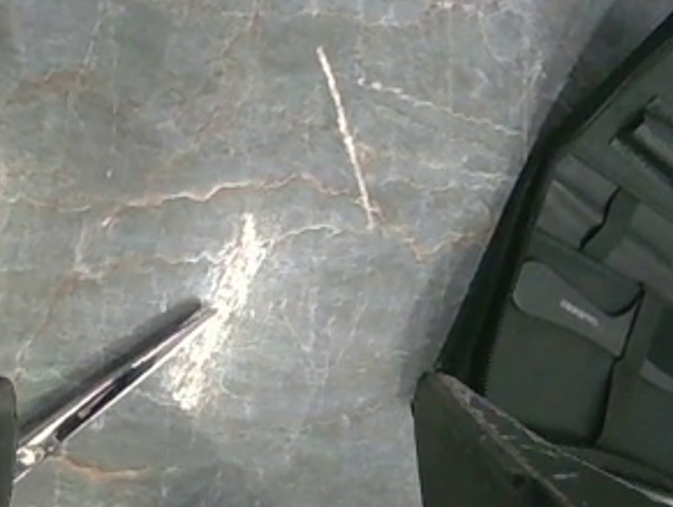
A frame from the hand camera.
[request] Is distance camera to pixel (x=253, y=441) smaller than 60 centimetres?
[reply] Yes
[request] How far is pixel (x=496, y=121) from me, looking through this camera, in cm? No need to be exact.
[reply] About 35 centimetres.
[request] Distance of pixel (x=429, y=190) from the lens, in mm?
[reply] It's about 338 millimetres away.
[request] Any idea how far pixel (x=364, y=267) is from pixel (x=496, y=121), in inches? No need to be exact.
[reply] Somewhere around 3 inches.
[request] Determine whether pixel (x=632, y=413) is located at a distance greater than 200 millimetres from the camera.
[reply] Yes
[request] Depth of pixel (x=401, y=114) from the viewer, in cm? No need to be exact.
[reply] The camera is 32 centimetres from pixel (x=401, y=114).
